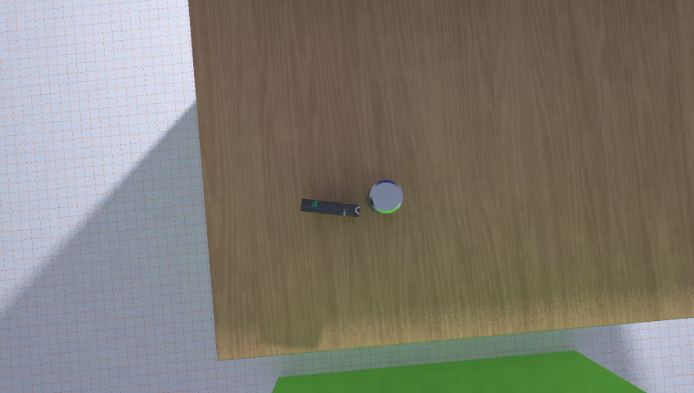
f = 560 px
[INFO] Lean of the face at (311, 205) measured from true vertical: 90°
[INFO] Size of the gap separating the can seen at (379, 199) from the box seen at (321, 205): 1.7 centimeters
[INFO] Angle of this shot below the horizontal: 88°
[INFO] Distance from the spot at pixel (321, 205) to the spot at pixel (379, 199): 9.4 centimeters
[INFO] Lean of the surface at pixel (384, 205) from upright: 89°
